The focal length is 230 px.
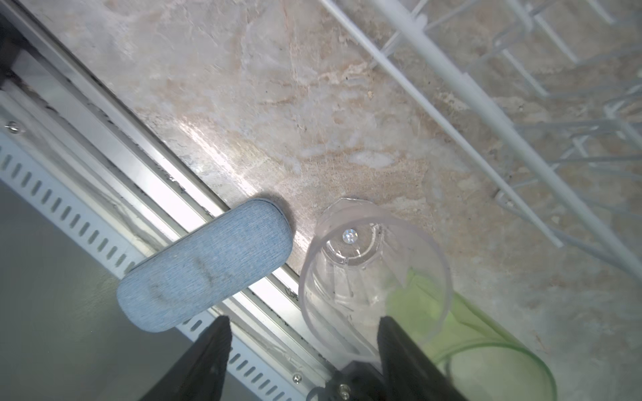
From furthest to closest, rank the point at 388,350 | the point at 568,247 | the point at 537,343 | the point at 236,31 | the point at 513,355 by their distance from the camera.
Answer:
the point at 537,343 → the point at 568,247 → the point at 236,31 → the point at 513,355 → the point at 388,350

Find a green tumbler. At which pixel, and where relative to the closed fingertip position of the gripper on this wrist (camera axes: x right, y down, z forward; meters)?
(469,333), offset (0.100, 0.024, 0.040)

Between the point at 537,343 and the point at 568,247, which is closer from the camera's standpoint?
the point at 568,247

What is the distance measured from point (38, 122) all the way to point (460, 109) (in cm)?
36.9

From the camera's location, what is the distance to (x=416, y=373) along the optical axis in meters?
0.06

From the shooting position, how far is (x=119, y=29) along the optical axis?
0.18 meters

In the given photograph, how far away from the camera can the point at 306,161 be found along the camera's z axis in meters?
0.20

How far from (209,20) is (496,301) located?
0.35m

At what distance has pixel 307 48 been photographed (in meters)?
0.18

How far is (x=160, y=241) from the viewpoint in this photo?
22.0 cm

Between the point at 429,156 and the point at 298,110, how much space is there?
11.8cm

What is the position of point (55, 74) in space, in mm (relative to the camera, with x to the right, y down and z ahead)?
(-216, -103, 195)

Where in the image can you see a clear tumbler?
[368,264]

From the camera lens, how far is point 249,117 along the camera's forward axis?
0.19 meters

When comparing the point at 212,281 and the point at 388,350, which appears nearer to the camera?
the point at 388,350

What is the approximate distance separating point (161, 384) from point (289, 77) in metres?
0.19

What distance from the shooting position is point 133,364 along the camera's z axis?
9.99 inches

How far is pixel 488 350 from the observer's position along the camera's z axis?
12.7 cm

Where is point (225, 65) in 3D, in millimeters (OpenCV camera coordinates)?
(-64, -104, 185)
